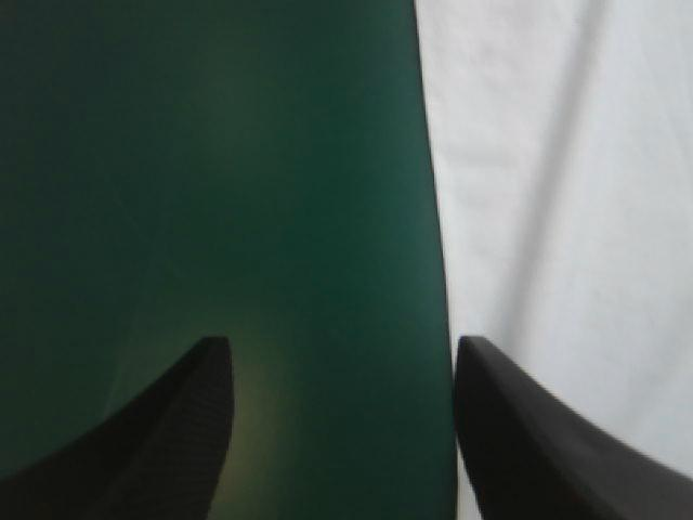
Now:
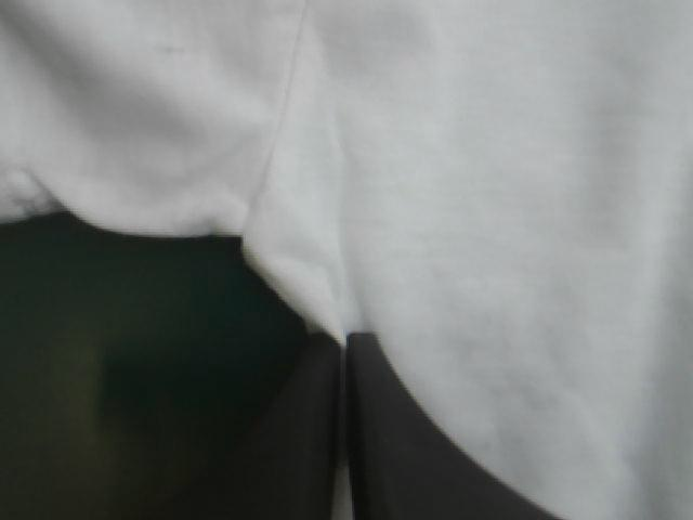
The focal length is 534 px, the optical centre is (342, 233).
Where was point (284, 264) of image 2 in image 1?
out of view
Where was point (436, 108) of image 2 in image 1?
out of view
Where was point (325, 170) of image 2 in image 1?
out of view
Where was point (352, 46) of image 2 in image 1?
out of view
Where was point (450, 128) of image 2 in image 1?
out of view
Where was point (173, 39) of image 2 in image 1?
out of view
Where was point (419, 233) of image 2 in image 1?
out of view
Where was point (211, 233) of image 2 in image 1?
out of view
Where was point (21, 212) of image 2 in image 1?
out of view
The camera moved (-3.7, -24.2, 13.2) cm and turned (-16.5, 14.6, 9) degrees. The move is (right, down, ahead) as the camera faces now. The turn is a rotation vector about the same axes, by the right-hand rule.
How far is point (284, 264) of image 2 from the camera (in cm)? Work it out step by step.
Same point in image 1: out of view, so can't triangulate
Estimated depth: about 11.4 cm
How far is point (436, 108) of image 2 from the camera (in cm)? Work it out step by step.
Same point in image 1: out of view, so can't triangulate
Estimated depth: about 12.3 cm
